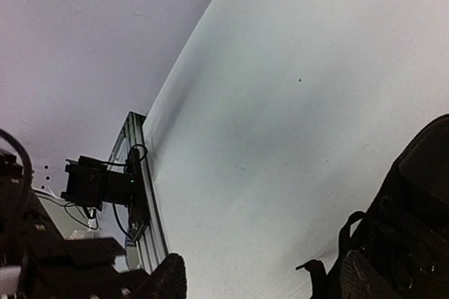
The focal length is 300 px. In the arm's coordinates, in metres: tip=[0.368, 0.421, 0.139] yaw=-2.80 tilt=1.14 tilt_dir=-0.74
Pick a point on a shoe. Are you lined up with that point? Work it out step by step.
Shoe: pixel (425, 244)
Going straight down, the gripper lands at: (383, 253)
Error right in the image ≈ 0.026 m
Error up in the image ≈ 0.001 m
Image right, in the arm's axes = (cos(yaw), sin(yaw)) = (cos(-2.80), sin(-2.80)) = (-0.942, -0.335)
Image up, in the arm's axes = (-sin(yaw), cos(yaw)) = (0.335, -0.942)
Move = error right × image right + error up × image up = 0.026 × (-0.942, -0.335) + 0.001 × (0.335, -0.942) = (-0.024, -0.010) m
Target = tip + move = (0.368, 0.421) + (-0.024, -0.010) = (0.344, 0.411) m
Length of the move = √((-0.024)² + (-0.010)²) = 0.026 m
Lined up (within 0.02 m)? 0.026 ≥ 0.02, so no
